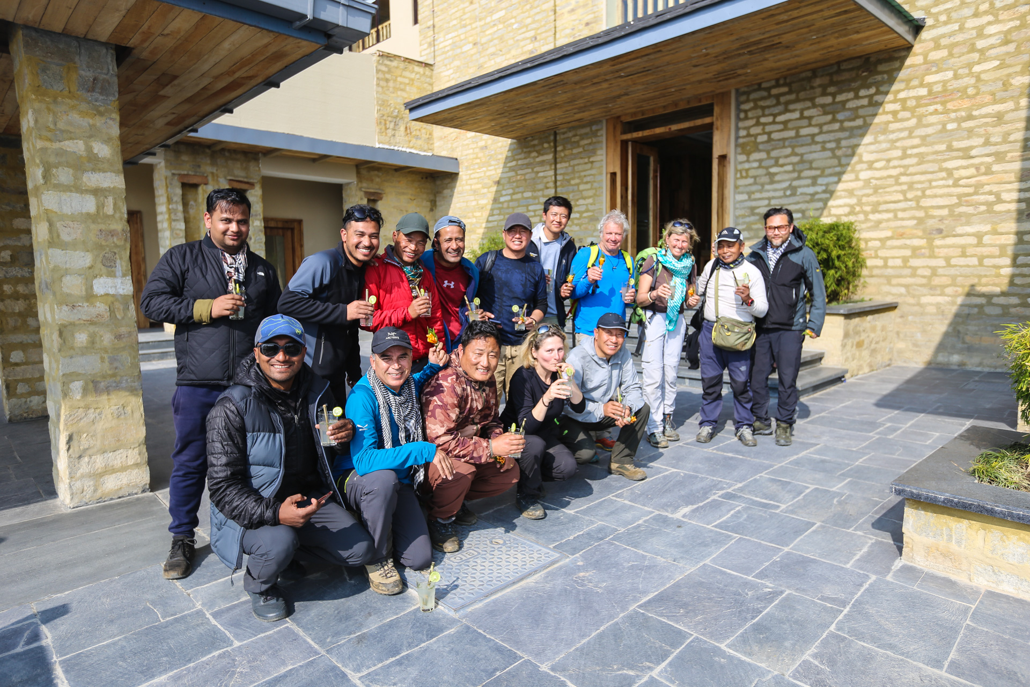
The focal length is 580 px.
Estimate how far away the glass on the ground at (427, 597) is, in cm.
244.1
